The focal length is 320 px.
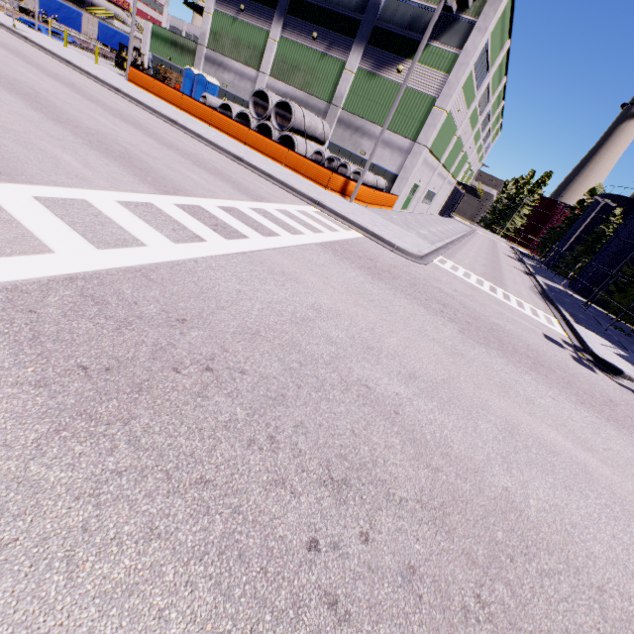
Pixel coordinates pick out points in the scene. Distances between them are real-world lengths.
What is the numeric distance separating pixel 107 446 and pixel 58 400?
2.09 feet

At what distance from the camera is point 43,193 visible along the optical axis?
5.61 m

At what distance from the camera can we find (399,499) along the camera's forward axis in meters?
3.35

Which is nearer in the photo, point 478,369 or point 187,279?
point 187,279

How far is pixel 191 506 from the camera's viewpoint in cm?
251

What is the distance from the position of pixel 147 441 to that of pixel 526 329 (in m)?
13.0

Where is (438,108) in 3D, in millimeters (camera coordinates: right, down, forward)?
(8799, -15119, 22984)

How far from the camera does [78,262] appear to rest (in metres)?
4.45

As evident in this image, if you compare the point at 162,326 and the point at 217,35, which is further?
the point at 217,35

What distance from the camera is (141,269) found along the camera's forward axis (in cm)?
490

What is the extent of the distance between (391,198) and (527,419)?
21489mm

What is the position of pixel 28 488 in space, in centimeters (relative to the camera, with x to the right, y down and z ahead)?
(-200, 119, 219)

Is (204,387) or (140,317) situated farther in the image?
(140,317)

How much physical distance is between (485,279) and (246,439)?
57.8ft

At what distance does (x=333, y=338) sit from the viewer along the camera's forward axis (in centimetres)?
555

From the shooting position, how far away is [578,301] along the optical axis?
25.4 metres

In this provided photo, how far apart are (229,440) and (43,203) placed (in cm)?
536

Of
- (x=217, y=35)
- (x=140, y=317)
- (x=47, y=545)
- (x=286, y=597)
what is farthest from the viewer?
(x=217, y=35)

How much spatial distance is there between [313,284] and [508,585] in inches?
221

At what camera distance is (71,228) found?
5070mm

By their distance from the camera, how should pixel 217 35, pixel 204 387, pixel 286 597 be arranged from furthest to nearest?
1. pixel 217 35
2. pixel 204 387
3. pixel 286 597

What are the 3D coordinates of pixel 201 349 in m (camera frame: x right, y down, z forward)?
(-1.46, 0.41, 4.00)

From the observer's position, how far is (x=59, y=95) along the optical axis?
12.4 metres
